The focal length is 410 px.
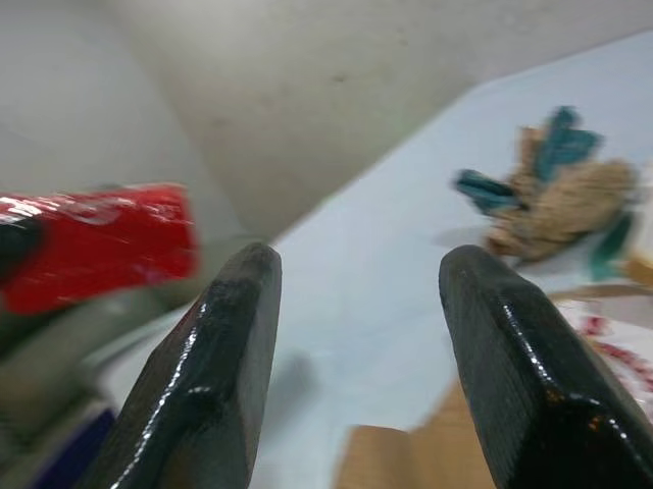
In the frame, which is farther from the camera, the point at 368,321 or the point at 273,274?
the point at 368,321

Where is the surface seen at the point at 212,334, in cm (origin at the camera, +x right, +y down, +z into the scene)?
(-1.7, 1.4, 6.3)

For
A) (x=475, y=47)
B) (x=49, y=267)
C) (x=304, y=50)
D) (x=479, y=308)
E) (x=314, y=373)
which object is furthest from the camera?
(x=304, y=50)

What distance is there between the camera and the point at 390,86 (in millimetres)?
908

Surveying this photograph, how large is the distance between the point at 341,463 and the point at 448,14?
870 mm

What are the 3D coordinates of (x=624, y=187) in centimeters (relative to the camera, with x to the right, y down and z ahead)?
(17.9, -3.2, 24.2)

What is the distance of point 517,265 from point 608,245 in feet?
0.164

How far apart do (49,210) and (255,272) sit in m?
0.200

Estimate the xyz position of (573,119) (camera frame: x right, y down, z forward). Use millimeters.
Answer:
(170, -82, 276)

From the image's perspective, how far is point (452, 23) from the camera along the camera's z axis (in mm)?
815

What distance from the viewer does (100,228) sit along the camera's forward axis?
0.747 ft

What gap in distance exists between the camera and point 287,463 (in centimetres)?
21.8

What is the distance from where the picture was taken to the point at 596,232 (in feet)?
0.800

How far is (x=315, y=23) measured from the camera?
932 mm

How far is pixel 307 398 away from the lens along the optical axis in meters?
0.253

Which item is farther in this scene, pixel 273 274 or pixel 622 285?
pixel 622 285

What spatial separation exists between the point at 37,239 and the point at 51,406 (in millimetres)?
830

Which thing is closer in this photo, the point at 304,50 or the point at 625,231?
the point at 625,231

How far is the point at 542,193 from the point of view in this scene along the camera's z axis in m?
0.256

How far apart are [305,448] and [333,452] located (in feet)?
0.061

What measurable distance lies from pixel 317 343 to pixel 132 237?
0.475 feet

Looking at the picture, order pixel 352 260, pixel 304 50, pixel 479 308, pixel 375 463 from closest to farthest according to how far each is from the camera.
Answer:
pixel 479 308, pixel 375 463, pixel 352 260, pixel 304 50

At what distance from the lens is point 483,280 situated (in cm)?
7.7
